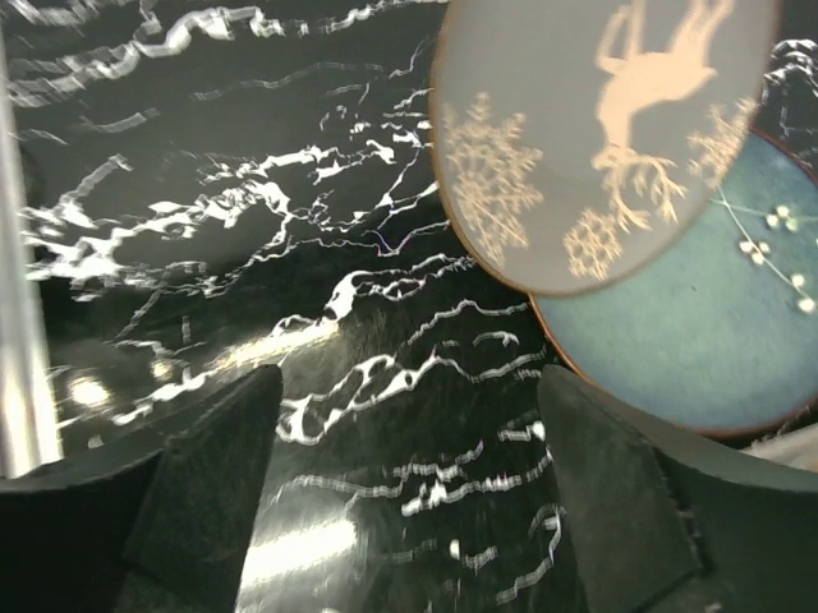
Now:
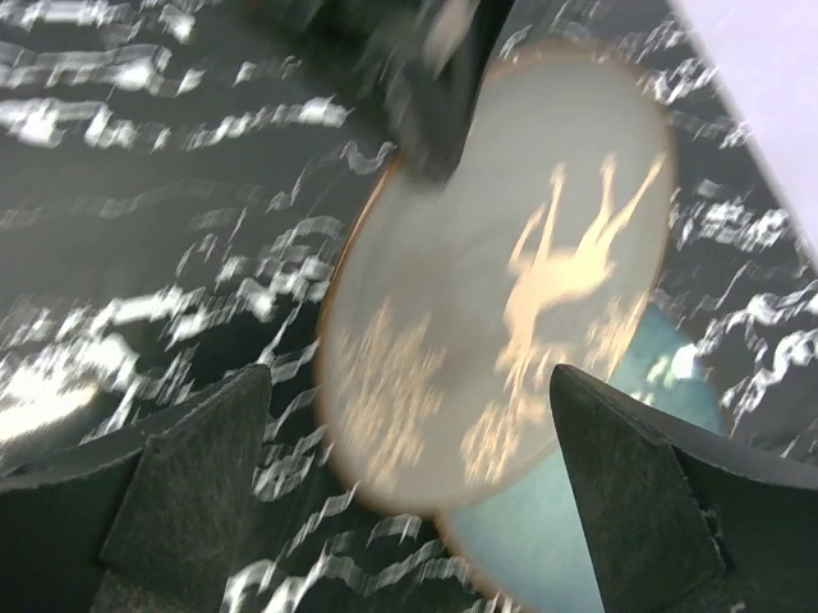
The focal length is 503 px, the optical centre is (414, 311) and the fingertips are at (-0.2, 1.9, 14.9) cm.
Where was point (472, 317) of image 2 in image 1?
[564, 121]
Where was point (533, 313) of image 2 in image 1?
[628, 120]
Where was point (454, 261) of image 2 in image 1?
[542, 59]
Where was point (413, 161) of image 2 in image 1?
out of view
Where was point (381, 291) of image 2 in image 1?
[475, 89]
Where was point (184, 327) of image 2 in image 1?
[326, 169]
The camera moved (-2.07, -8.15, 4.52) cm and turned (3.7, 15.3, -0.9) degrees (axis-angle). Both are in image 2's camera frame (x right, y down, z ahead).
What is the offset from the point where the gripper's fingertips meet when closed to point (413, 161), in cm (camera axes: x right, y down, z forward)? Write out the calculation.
Match in image 1: out of view, so can't triangulate
Depth ≈ 13.1 cm
Right of the camera = (x - centre x) · depth / focal length = (413 - 414) · 13.1 / 503 = 0.0 cm
Down from the camera = (y - centre y) · depth / focal length = (161 - 311) · 13.1 / 503 = -3.9 cm
From the fingertips = (right, down, depth) - fingertips = (0.0, -3.9, 13.1) - (-0.2, 1.9, 14.9) = (0.2, -5.8, -1.8) cm
Between the fingers? no
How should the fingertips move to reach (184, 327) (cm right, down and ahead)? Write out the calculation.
Match in image 1: (326, 169)
Lens distortion: small
Corrected for the turn = (326, 169) rotated by (-3.7, -15.3, 0.9) degrees = (182, 190)
Parallax in y = 190 - 327 = -137 px
Pixels from centre = 190 - 311 = -121 px
Depth = (focal length · move down - pixels from centre · move ahead) / parallax = (503 · (-8.15) - (-121) · 4.52) / (-137) = (-4099.45 - (-546.92)) / (-137) = -3552.53 / (-137) = 25.9 cm
Right of the camera = (x - centre x) · depth / focal length = (184 - 414) · 25.9 / 503 = -11.8 cm
Down from the camera = (y - centre y) · depth / focal length = (327 - 311) · 25.9 / 503 = 0.8 cm
From the fingertips = (right, down, depth) - fingertips = (-11.8, 0.8, 25.9) - (-0.2, 1.9, 14.9) = (-11.6, -1.1, 11.0) cm
Between the fingers? no
